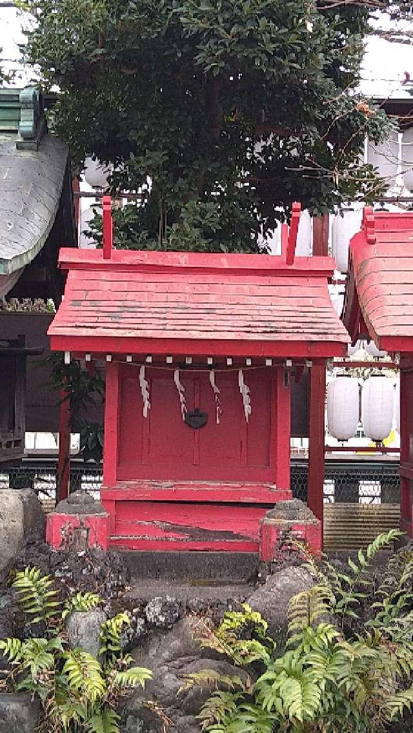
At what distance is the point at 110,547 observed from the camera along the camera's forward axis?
27.1 ft

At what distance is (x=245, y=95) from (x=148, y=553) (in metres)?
6.75

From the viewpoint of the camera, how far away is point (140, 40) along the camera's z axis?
33.0ft

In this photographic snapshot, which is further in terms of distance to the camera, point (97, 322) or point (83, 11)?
point (83, 11)

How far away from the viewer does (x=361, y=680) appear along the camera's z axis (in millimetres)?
6262

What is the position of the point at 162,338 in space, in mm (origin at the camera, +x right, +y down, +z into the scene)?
(-461, -289, 7680)

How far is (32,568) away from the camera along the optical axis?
284 inches

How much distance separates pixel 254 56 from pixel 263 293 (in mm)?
3335

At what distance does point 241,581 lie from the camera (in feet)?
26.5

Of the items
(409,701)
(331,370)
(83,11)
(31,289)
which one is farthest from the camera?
(331,370)

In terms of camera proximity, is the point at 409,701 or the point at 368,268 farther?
the point at 368,268

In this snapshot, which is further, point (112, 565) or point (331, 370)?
point (331, 370)

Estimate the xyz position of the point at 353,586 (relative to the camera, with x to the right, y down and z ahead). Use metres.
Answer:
(1.51, 2.25, 7.53)

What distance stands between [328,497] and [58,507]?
8991 millimetres

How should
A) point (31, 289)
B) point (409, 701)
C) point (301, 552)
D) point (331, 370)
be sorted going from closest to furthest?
point (409, 701), point (301, 552), point (31, 289), point (331, 370)

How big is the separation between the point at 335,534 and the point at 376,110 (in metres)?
7.06

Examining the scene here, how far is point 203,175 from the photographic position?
11.5 metres

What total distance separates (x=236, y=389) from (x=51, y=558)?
113 inches

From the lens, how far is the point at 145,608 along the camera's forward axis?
7.00 meters

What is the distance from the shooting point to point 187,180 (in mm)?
11148

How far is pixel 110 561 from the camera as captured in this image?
770cm

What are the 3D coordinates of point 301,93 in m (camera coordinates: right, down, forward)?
(1.35, -3.88, 10.48)

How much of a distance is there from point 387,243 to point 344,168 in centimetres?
335
